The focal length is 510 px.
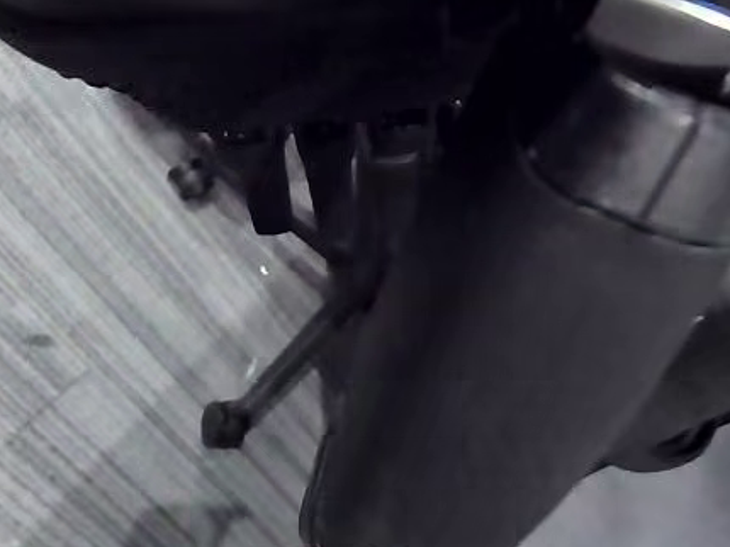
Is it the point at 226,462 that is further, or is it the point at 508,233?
the point at 226,462

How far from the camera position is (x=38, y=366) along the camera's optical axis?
23.82 inches

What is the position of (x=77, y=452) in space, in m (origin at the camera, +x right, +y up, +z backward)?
(-0.343, -0.214, -0.625)

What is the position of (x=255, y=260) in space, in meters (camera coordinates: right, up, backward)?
(-0.177, 0.020, -0.835)

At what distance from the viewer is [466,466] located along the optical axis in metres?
0.060

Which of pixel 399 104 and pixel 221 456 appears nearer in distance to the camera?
pixel 399 104

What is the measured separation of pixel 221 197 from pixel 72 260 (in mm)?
233

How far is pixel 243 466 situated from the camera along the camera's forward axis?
0.779 metres

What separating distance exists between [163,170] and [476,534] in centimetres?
75.1

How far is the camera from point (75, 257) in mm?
643

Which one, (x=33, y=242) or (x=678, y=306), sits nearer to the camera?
(x=678, y=306)

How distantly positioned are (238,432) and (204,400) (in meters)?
0.069

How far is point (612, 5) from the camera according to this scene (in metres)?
0.045

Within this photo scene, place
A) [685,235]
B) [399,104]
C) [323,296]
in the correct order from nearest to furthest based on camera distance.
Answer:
[685,235] < [399,104] < [323,296]

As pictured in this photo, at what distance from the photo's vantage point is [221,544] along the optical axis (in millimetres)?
738

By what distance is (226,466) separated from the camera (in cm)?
76.0

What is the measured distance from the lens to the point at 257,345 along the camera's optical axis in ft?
2.703

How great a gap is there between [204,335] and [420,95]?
0.738 metres

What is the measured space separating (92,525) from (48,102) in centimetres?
51.5

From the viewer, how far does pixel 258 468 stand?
2.599ft

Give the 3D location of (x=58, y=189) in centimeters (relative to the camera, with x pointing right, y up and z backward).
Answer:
(-37.3, 10.3, -63.4)

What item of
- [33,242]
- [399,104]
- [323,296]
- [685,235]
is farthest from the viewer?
[323,296]
